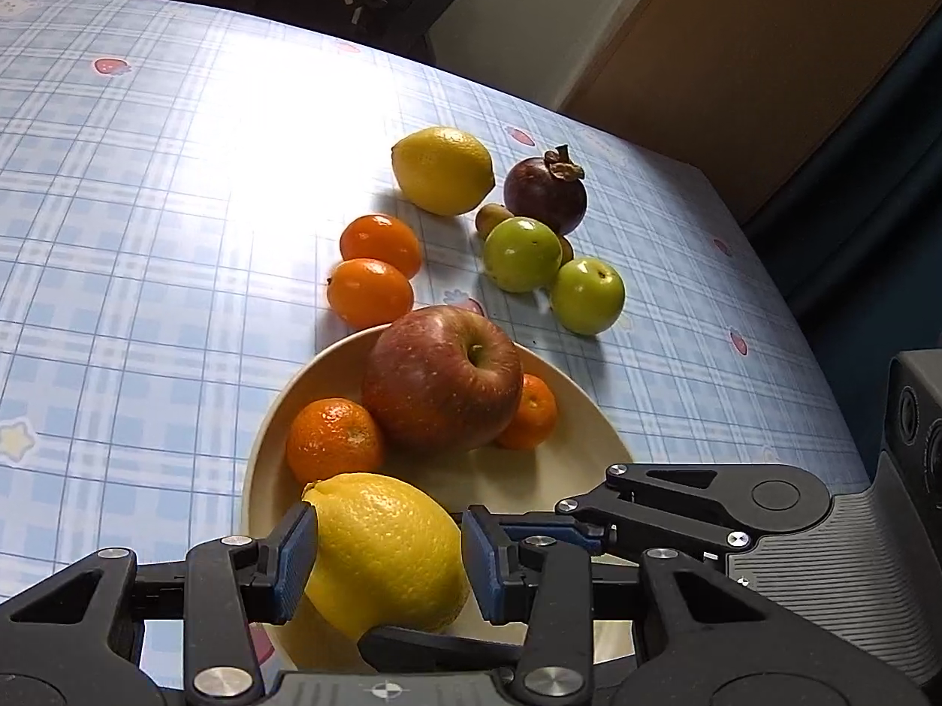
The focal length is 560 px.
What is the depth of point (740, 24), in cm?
48.5
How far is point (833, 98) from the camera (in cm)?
49.0
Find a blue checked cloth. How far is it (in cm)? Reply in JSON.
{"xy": [67, 242], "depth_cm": 23.6}
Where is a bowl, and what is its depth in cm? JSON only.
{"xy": [502, 479], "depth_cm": 25.4}
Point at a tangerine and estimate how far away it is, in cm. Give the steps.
Pixel: (368, 293)
Opposite edges: (328, 300), (409, 282)
Size in pixels = sqrt((409 - 328)^2 + (300 - 282)^2) = 83 px
Physical size ≈ 3.9 cm
Depth = focal length * physical size / size in pixels = 560 * 3.9 / 83 = 26.3 cm
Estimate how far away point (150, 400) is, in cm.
21.6
